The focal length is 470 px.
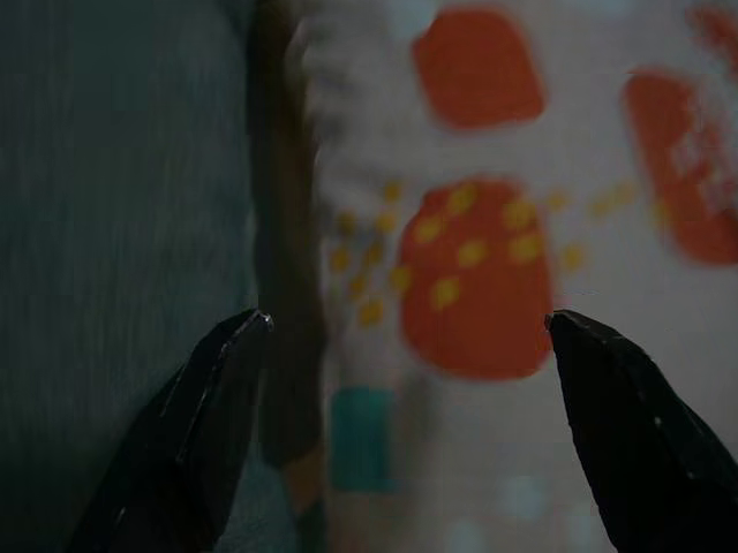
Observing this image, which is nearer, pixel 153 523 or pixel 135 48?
pixel 153 523

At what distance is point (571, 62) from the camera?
186 millimetres

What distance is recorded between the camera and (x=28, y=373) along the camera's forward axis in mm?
128

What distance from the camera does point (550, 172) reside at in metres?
0.169

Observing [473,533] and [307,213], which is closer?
[473,533]

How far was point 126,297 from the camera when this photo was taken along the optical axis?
147 mm

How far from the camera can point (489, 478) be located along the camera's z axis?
0.479ft

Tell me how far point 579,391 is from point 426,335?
0.224 feet

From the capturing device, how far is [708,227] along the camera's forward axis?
18.2 cm

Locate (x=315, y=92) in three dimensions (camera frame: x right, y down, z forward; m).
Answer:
(-0.027, -0.084, 0.215)

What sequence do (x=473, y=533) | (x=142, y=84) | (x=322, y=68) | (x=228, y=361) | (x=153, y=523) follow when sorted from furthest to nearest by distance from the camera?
(x=322, y=68) > (x=142, y=84) > (x=473, y=533) > (x=228, y=361) > (x=153, y=523)

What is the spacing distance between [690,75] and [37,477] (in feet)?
0.927

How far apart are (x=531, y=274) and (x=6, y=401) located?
0.160m

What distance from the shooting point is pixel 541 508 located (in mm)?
143

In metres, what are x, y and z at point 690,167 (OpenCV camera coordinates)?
(0.127, -0.043, 0.187)

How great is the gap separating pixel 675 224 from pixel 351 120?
0.133m

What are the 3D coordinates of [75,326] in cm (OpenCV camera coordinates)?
(-8.8, 1.5, 13.7)

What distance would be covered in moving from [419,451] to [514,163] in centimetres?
10.6

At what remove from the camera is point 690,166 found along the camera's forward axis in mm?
187

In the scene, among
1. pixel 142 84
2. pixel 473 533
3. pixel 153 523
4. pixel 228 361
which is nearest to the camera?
pixel 153 523

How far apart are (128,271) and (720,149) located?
0.237 metres

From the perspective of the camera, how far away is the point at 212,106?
7.74 inches

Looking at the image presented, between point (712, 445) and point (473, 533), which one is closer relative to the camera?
point (712, 445)
